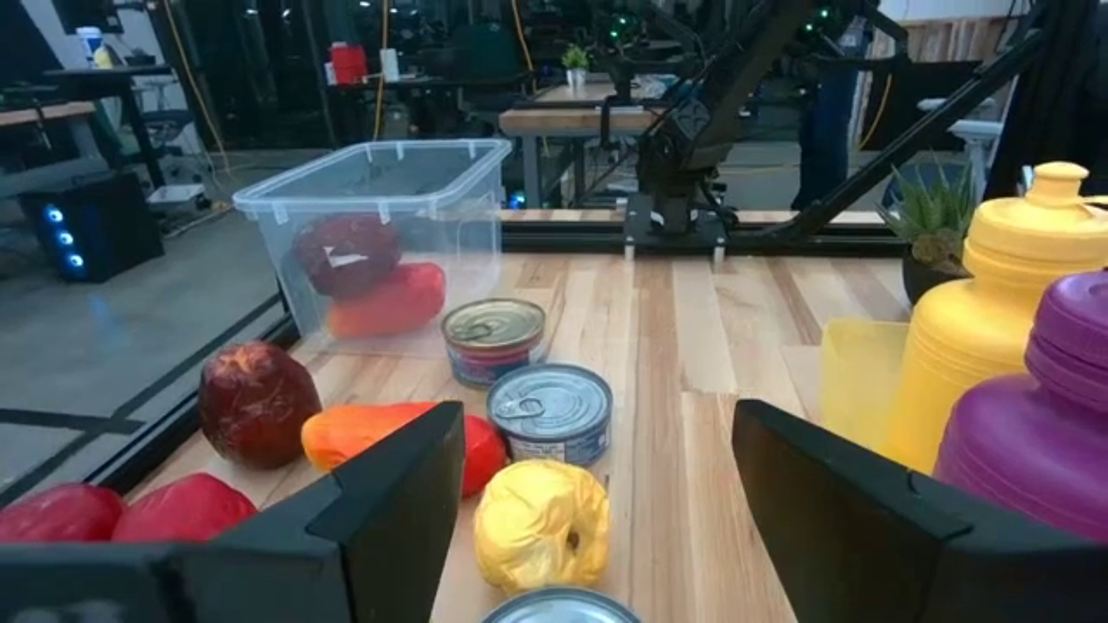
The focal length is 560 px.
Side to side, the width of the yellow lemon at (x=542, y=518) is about 68 millimetres.
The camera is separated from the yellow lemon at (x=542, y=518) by 254 millimetres.
